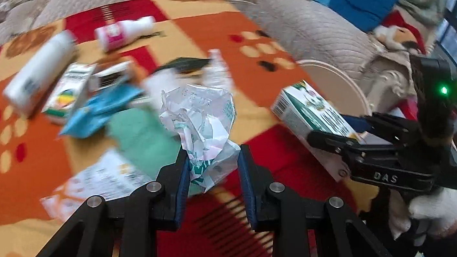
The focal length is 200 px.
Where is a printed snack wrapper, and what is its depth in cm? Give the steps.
Location: (200, 114)
Endpoints: (184, 84), (229, 173)
Size in the image = √((229 − 184)² + (173 − 84)²) = 100 px
Physical size ≈ 6.6 cm
Distance from the camera = focal length × physical size ÷ size in the image = 200 × 6.6 ÷ 100 = 13.2 cm
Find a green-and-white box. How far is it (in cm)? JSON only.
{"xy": [298, 106], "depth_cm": 19.3}
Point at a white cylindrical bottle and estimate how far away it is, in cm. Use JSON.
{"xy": [112, 36], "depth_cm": 30.5}
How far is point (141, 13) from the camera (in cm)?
43.7
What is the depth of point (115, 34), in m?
0.308
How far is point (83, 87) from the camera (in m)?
0.244
